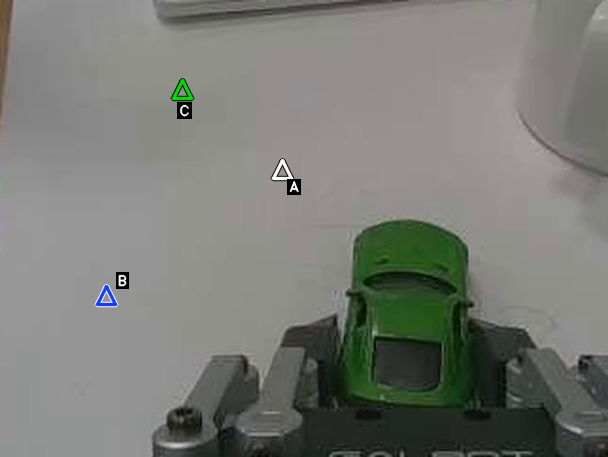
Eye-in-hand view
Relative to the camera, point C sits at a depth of 32.6 centimetres.
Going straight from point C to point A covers 7.1 centimetres.
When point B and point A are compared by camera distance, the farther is point A.
